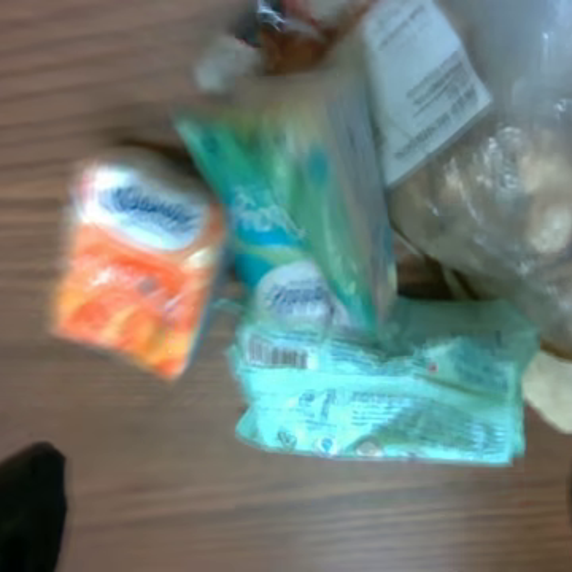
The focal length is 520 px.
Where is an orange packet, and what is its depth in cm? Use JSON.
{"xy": [148, 232], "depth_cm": 16.9}
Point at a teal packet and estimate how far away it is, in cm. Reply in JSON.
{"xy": [282, 148], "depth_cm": 13.0}
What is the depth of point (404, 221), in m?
0.170
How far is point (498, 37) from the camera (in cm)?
12.9
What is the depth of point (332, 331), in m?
0.186
